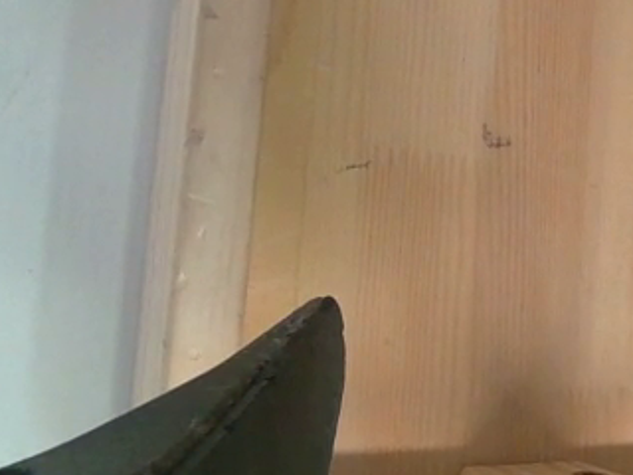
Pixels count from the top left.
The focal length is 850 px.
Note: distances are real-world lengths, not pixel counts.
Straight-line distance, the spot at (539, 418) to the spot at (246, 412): 8 in.
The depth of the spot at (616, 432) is 11 in.
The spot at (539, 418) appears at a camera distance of 11 in.
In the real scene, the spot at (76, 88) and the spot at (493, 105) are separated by 5 in, point to point.
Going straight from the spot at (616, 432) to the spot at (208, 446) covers 9 in.
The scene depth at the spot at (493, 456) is 10 in.
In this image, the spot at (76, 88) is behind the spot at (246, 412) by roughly 5 in.
